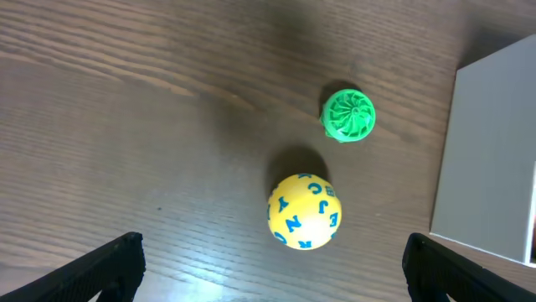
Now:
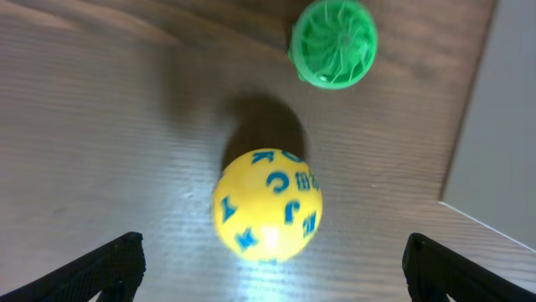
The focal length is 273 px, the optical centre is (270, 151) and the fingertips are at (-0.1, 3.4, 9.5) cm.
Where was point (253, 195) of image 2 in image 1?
[300, 194]
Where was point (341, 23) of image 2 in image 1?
[353, 102]
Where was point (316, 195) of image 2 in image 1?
[337, 202]
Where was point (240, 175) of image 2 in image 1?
[291, 184]
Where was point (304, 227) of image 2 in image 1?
[330, 219]
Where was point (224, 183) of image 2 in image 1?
[279, 190]
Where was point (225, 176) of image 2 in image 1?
[279, 187]
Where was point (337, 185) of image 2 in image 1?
[350, 212]
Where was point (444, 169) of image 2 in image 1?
[429, 207]
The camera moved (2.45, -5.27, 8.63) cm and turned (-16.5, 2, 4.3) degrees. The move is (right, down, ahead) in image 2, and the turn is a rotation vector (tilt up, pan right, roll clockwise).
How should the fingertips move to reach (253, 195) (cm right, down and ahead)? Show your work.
In image 1: (300, 194)
Lens distortion: small
Corrected for the turn = (300, 194) rotated by (16.5, -2, -4.3) degrees = (290, 113)
Disparity in y = 113 − 195 = -82 px
Pixels from centre = 113 − 151 = -38 px
Depth = (focal length × move down − pixels from centre × move ahead) / disparity = (273 × (-5.27) − (-38) × 8.63) / (-82) = (-1438.71 − (-327.94)) / (-82) = -1110.77 / (-82) = 13.5 cm
Right of the camera = (x − centre x) × depth / focal length = (253 − 270) × 13.5 / 273 = -0.8 cm
Down from the camera = (y − centre y) × depth / focal length = (195 − 151) × 13.5 / 273 = 2.2 cm
Offset = (right, down, depth) − fingertips = (-0.8, 2.2, 13.5) − (-0.1, 3.4, 9.5) = (-0.7, -1.2, 4.0) cm
Between the fingers? no
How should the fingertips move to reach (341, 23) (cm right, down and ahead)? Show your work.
In image 1: (353, 102)
Lens distortion: small, but the point shifts too little to triangulate reliably
Depth by eye ≈ 15.5 cm
Right of the camera = (x − centre x) × depth / focal length = (341 − 270) × 15.5 / 273 = 4.0 cm
Down from the camera = (y − centre y) × depth / focal length = (23 − 151) × 15.5 / 273 = -7.3 cm
Offset = (right, down, depth) − fingertips = (4.0, -7.3, 15.5) − (-0.1, 3.4, 9.5) = (4.1, -10.7, 6.0) cm
Between the fingers? no
